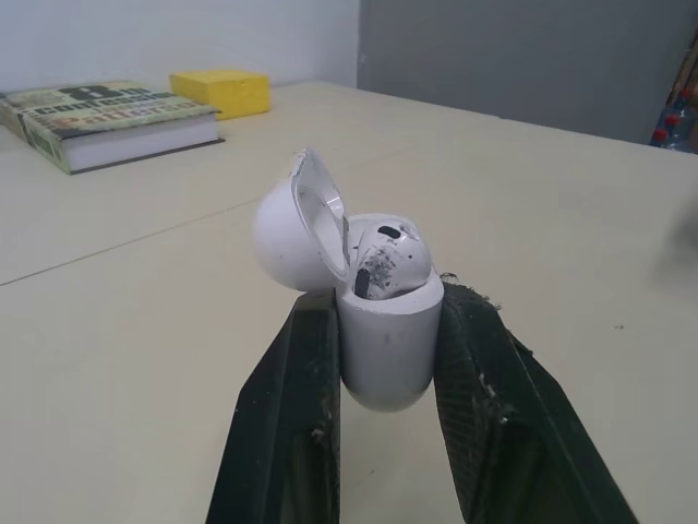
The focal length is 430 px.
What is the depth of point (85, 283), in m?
0.245
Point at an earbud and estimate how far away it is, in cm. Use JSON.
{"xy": [394, 259], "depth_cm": 7.5}
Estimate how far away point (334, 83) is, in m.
0.844
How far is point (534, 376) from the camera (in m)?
0.065
